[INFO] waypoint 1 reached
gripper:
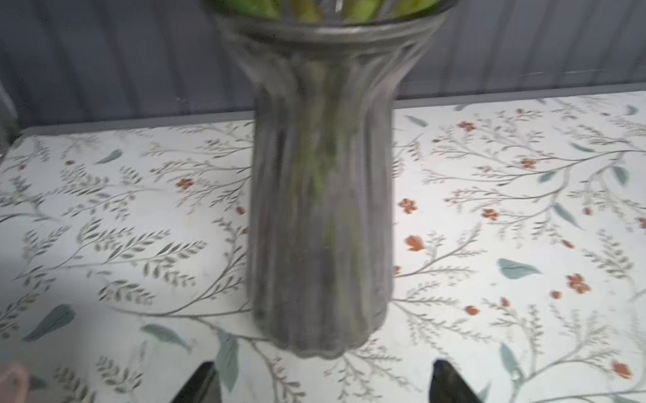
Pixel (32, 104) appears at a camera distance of 16.3 inches.
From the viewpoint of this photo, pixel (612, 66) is 20.1 inches away.
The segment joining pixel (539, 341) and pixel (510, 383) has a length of 1.6 inches.
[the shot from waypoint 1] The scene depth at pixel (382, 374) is 10.1 inches.
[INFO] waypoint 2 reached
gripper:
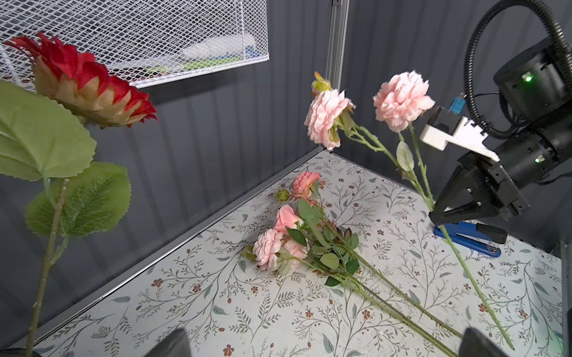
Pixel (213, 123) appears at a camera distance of 24.5 inches.
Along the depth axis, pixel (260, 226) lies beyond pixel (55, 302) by 5.8 inches.
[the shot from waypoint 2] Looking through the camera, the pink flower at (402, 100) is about 12.9 inches away.
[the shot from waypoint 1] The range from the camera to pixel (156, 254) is 12.2 inches.
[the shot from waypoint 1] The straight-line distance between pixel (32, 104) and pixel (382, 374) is 17.8 inches.
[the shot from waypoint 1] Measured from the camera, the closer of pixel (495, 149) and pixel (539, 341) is pixel (539, 341).
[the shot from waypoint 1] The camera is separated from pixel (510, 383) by 10.0 inches.
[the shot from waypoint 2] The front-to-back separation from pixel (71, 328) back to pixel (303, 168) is 14.3 inches.
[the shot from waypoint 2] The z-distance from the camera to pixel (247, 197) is 30.2 inches.
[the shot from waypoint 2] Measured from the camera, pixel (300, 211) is 22.8 inches away.
